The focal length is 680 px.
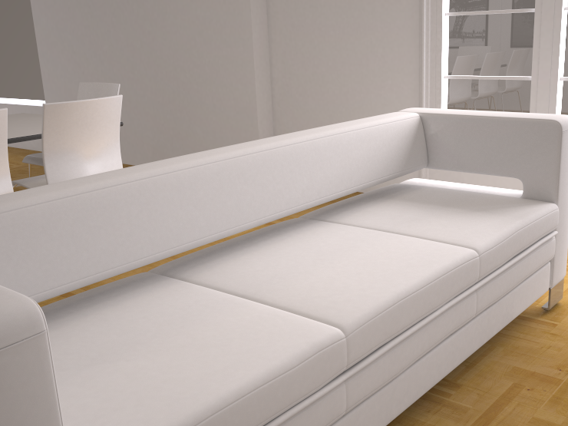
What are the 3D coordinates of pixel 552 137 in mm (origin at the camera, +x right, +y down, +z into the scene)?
(1093, -307, 2728)

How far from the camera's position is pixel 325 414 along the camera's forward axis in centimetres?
168

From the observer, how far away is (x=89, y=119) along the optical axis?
3701mm

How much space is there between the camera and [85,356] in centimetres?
161

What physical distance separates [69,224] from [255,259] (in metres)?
0.63

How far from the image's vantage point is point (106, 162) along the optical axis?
153 inches

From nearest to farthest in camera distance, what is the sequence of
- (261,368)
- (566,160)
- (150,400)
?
(150,400), (261,368), (566,160)

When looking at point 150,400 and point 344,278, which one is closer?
point 150,400

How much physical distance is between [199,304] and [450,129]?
5.37 ft

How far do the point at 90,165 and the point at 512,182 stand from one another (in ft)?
8.69

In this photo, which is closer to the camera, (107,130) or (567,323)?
(567,323)

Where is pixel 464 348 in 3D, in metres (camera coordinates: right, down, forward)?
(0.62, 0.46, 2.28)

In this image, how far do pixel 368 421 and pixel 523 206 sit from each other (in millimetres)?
1264

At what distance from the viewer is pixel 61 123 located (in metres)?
3.60

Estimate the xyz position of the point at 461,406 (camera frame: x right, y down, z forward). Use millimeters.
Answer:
(598, 652, 2250)

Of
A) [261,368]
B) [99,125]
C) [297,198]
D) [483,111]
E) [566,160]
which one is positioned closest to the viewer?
[261,368]

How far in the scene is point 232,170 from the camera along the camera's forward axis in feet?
7.33

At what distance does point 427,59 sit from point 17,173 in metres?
4.20

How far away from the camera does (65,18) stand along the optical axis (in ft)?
23.2

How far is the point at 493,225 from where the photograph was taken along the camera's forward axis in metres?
2.46

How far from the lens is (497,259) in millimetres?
2342

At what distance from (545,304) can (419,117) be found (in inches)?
39.9

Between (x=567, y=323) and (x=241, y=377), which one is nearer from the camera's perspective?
(x=241, y=377)
